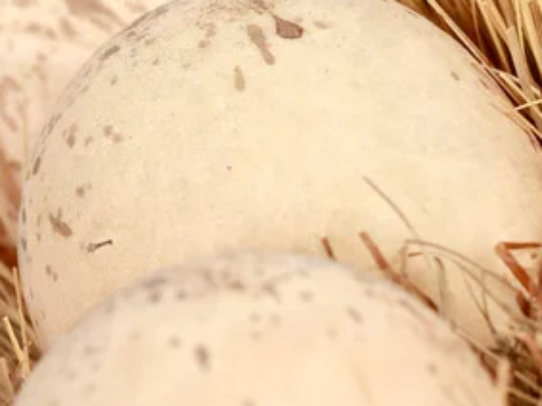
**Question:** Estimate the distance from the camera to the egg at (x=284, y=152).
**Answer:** 224 mm.

